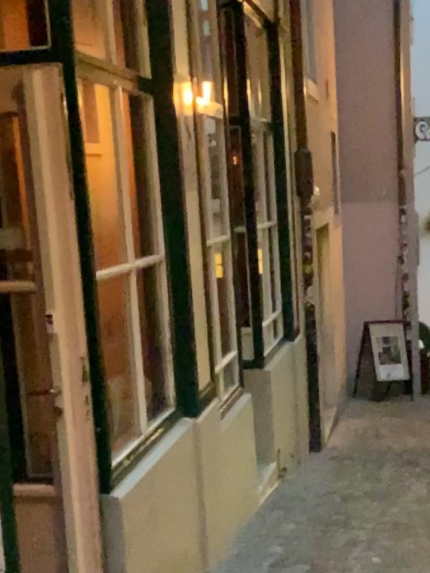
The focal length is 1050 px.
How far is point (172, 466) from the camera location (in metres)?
4.41

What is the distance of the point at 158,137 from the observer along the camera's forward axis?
15.9ft

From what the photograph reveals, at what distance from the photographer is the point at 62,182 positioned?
3.68 metres

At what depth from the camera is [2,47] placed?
11.0 feet

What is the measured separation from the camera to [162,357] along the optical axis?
15.5 ft

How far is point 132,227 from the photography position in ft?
14.8

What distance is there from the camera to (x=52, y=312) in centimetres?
364
